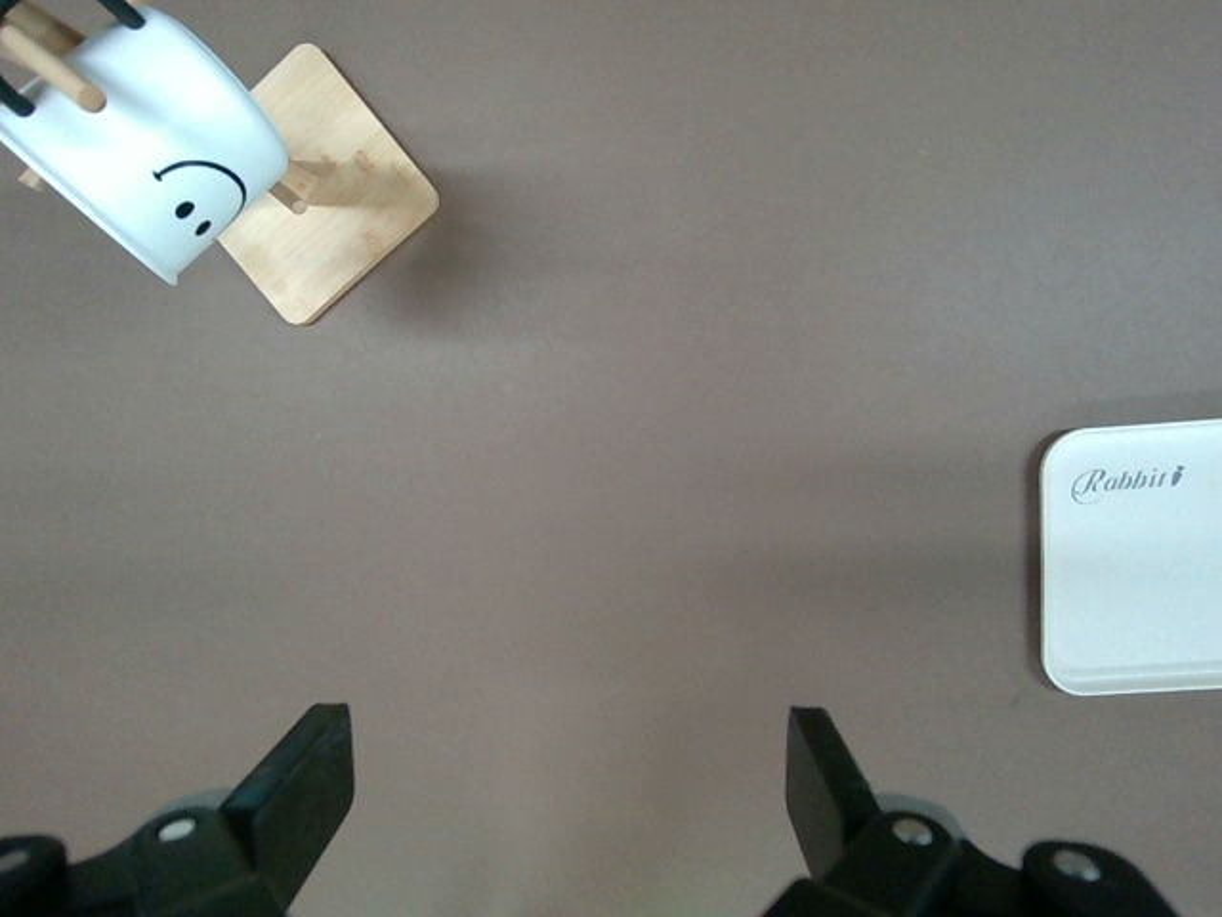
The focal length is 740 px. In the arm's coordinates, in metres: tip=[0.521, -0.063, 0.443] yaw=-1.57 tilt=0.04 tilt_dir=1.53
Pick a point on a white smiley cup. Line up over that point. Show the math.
White smiley cup: at (163, 167)
Spot straight below the gripper: (629, 495)
Gap right in the image ≈ -0.188 m
Gap up in the image ≈ 0.180 m
Image right, in the arm's axes = (cos(yaw), sin(yaw)) = (cos(-1.57), sin(-1.57)) = (0.001, -1.000)
Image up, in the arm's axes = (-sin(yaw), cos(yaw)) = (1.000, 0.001)
Move = gap right × image right + gap up × image up = -0.188 × (0.001, -1.000) + 0.180 × (1.000, 0.001) = (0.180, 0.188) m
Goal = tip + move = (0.521, -0.063) + (0.180, 0.188) = (0.701, 0.125) m
Distance to move = √(0.180² + 0.188²) = 0.260 m
Lined up before the move (within 0.02 m)? 0.260 ≥ 0.02, so no
